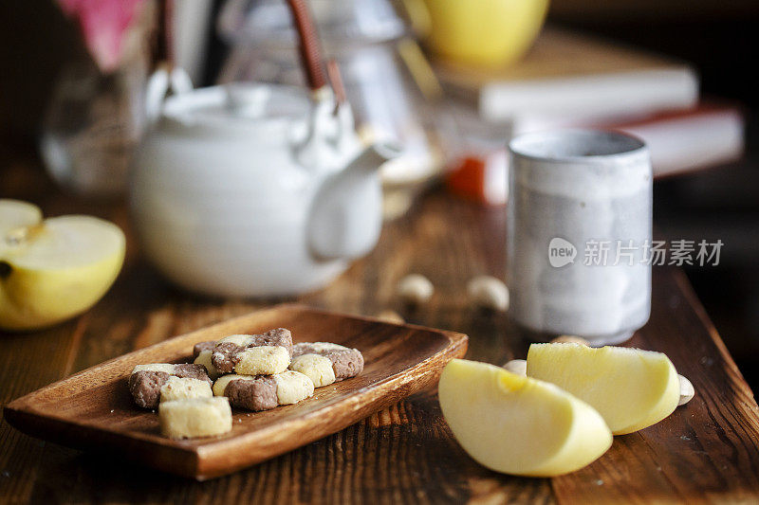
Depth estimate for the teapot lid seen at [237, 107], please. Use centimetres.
About 75.2cm
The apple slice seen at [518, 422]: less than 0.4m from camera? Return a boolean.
False
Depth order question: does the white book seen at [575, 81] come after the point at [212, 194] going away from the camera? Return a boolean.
True
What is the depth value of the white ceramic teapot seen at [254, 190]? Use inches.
About 28.8in
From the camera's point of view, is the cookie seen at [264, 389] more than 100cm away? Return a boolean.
False
